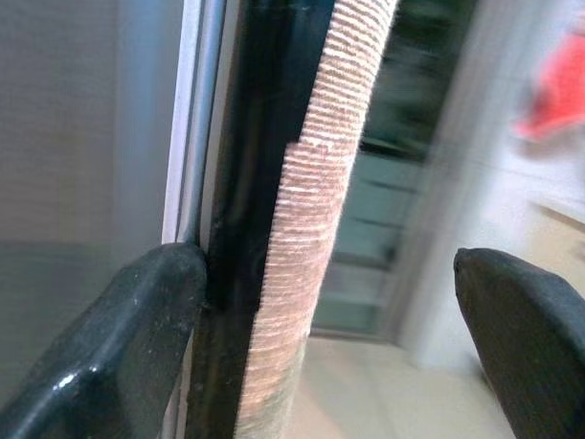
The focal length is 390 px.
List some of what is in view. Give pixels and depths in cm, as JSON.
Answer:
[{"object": "cloth", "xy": [304, 230], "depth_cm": 8.8}]

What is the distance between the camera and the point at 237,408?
0.320 ft

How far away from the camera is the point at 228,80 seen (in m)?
0.08

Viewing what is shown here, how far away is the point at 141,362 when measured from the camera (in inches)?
2.62

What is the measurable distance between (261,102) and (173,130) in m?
0.04

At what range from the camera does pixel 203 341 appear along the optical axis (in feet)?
0.32

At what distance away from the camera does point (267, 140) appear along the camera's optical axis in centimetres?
7.8

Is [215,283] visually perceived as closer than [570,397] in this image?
No

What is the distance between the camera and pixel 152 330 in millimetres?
68

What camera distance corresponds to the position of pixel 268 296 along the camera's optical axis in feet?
0.30

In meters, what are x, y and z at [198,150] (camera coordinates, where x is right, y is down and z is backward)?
(-0.022, -0.016, -0.092)

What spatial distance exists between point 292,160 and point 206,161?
2.3 cm

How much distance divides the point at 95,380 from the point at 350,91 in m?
0.07

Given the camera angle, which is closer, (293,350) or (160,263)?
(160,263)

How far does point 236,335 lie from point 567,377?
2.58 inches

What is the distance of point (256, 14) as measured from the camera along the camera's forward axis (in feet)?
0.23

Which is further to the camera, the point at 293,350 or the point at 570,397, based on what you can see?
the point at 293,350

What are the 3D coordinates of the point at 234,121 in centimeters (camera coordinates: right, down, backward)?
(-1.2, -2.0, -8.0)
